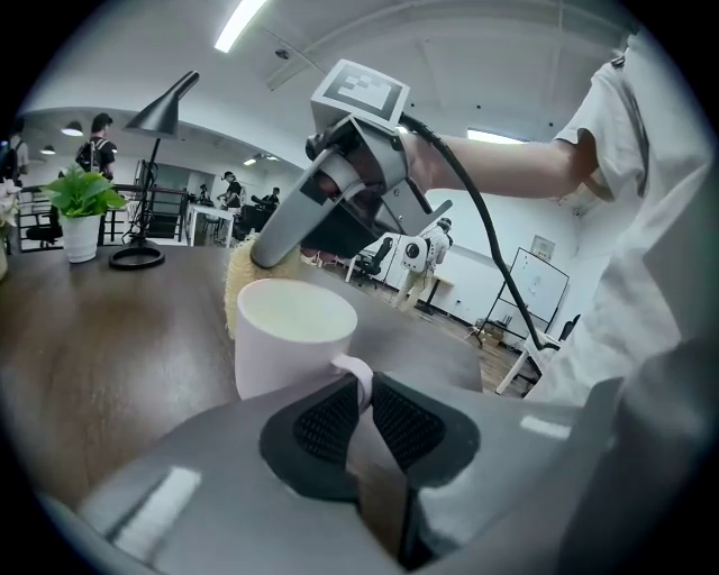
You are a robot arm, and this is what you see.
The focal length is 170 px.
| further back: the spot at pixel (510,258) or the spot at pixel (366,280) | the spot at pixel (366,280) |
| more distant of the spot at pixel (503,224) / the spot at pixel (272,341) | the spot at pixel (503,224) |
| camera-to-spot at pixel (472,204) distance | 2.8m |
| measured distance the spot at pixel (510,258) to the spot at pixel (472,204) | 1.3m |
